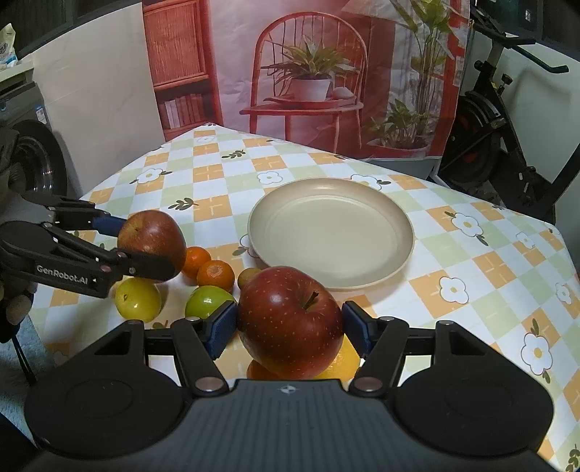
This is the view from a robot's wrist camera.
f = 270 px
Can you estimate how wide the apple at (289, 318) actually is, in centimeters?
Approximately 5.6 centimeters

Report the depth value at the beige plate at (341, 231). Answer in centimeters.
Approximately 33.0 centimeters

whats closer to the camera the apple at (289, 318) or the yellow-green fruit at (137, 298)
The apple

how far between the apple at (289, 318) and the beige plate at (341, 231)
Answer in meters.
Approximately 0.227 meters

